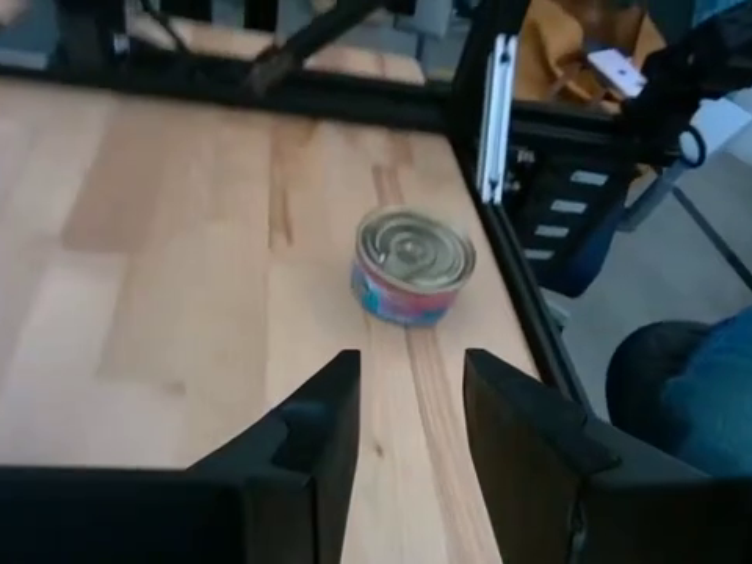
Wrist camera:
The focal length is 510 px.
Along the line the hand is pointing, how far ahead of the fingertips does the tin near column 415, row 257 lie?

Roughly 23.4 cm ahead of the tips.

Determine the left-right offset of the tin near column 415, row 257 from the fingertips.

2.2 cm to the right to line up with the tin near column 415, row 257.

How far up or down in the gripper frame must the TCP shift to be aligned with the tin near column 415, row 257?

The up/down offset of the tin near column 415, row 257 from the tool axis, in gripper coordinates, is 4.3 cm down.

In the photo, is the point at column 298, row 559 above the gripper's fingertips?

No.

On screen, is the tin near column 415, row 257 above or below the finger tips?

The tin near column 415, row 257 appears above the finger tips in the photo.

